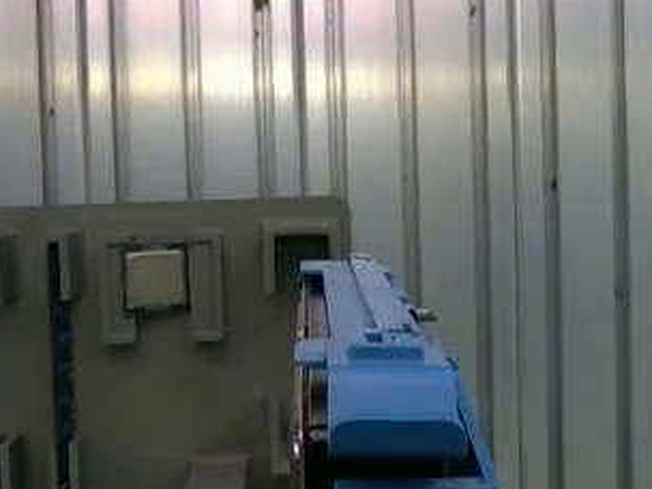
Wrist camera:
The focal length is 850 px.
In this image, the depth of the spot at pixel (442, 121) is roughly 0.48 m.
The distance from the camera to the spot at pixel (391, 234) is 0.48 m.
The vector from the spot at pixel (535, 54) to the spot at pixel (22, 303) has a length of 0.32 m.
